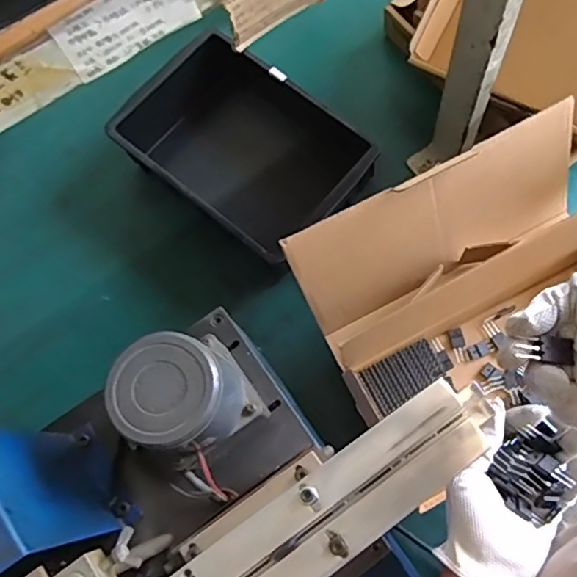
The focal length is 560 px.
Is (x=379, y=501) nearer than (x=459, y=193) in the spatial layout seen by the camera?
Yes

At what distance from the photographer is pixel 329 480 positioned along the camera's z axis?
1.163ft

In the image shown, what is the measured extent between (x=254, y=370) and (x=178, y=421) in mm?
142

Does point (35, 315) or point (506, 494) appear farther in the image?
point (35, 315)

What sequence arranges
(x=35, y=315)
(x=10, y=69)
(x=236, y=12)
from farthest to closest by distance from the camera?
1. (x=35, y=315)
2. (x=236, y=12)
3. (x=10, y=69)

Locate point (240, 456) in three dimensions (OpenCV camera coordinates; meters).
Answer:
(-0.039, 0.143, 0.482)

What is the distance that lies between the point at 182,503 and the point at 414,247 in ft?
1.11

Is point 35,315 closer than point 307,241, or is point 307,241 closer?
point 307,241

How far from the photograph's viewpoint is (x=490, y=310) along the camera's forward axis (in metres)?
0.62

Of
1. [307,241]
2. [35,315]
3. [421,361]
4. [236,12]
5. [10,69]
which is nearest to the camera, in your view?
[10,69]

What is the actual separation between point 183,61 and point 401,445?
572mm

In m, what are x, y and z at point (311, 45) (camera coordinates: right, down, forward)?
(0.037, -0.354, 0.827)

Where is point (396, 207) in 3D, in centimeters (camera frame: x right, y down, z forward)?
(10.9, -8.0, 54.8)

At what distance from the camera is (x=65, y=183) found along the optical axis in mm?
826

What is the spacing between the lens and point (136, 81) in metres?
0.80

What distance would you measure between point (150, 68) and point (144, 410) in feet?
1.81

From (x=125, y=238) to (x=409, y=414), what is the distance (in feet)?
1.76

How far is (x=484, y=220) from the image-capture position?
0.61 meters

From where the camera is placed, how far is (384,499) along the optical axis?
0.35 meters

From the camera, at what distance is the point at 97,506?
0.47 metres

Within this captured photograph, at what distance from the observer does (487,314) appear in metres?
0.62

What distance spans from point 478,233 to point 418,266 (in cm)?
8.0

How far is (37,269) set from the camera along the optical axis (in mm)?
806
